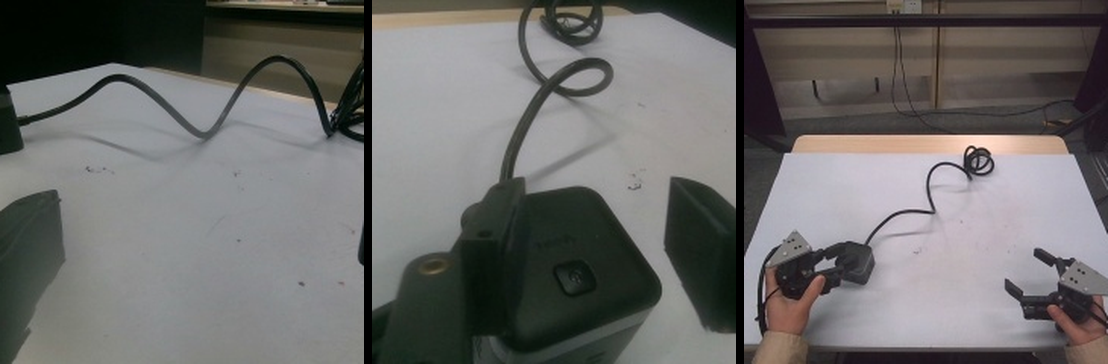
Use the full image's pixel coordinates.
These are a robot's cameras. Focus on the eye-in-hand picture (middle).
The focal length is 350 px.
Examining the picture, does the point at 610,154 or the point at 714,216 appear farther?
the point at 610,154

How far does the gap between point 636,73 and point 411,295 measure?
0.385 metres

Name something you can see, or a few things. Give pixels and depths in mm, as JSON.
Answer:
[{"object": "cube", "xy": [575, 273], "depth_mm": 112}]

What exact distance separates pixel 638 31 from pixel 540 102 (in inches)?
15.18

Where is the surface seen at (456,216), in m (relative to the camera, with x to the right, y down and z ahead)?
(-0.054, 0.019, 0.196)

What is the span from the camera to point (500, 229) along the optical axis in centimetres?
7.7

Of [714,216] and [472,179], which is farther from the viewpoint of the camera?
[472,179]

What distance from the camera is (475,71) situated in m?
0.326

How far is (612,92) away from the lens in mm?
349

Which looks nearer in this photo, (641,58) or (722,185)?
(722,185)

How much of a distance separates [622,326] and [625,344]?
23 mm

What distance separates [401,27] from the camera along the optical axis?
0.368 metres

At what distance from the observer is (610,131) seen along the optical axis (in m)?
0.294

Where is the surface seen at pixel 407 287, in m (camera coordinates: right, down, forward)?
(-0.027, 0.020, 0.065)

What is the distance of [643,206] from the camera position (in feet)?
0.756

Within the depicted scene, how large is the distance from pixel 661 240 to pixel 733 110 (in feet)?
0.783

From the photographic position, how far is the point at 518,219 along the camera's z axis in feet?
0.291

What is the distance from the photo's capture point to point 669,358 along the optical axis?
6.16 inches
